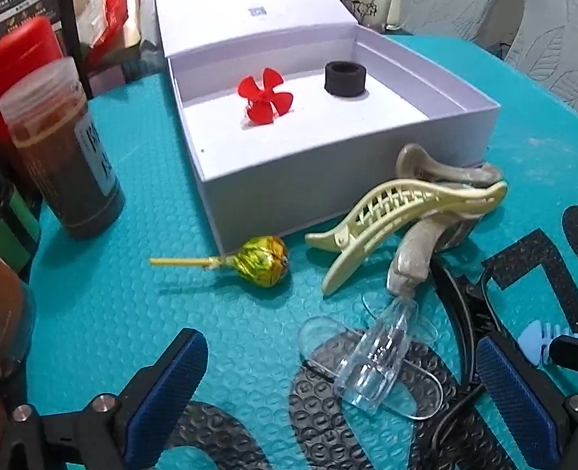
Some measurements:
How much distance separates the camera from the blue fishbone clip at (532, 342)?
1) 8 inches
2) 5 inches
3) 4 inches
2) 5 inches

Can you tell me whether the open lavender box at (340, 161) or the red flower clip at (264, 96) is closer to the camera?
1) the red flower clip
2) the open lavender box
2) the open lavender box

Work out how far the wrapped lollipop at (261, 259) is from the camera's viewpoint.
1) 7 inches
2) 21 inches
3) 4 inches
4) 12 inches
1) 7 inches

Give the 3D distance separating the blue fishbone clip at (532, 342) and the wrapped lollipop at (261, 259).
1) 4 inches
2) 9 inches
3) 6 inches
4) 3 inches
3) 6 inches

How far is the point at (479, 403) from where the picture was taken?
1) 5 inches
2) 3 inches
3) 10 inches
1) 5 inches

